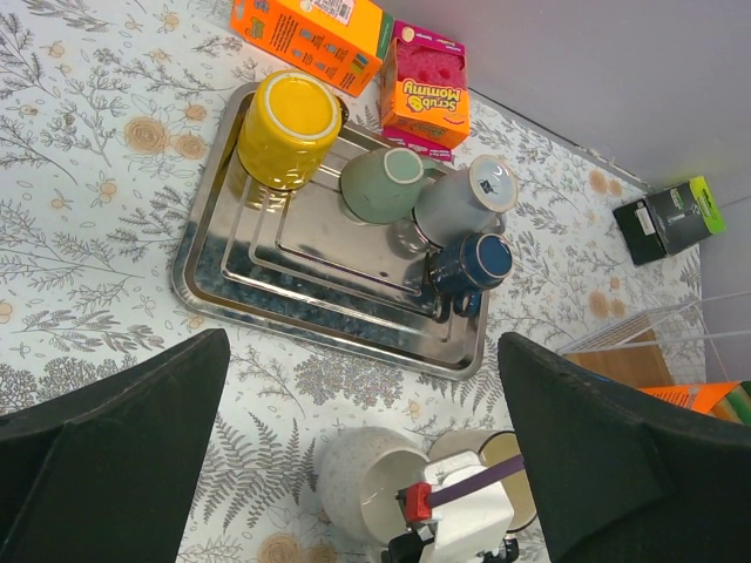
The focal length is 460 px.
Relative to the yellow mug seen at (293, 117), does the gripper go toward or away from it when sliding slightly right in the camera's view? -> Away from.
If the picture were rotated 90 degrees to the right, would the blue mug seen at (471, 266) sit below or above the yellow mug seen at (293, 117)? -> Below.
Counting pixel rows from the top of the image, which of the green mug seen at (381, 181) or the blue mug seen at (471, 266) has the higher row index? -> The blue mug.
